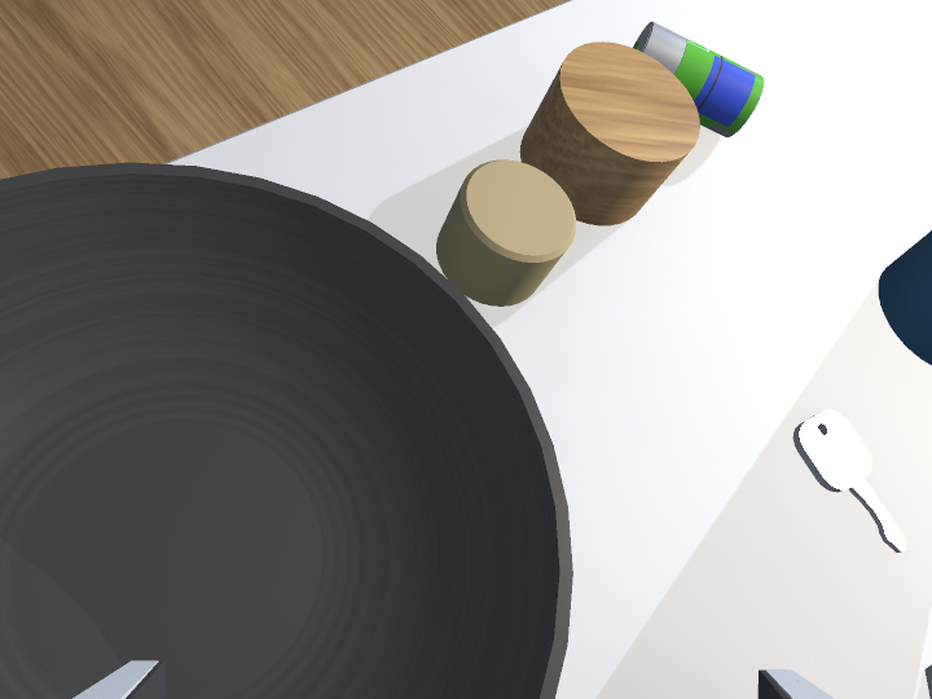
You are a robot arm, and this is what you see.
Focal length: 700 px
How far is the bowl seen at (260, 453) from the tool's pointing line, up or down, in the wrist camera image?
Up: 28 mm
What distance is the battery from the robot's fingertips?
241 mm
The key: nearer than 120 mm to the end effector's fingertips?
No
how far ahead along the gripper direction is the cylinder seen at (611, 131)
111 mm
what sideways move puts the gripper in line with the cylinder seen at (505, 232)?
Right: 12 mm
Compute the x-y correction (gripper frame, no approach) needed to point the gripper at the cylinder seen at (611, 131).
Right: 47 mm, up: 120 mm
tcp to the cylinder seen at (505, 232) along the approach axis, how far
86 mm
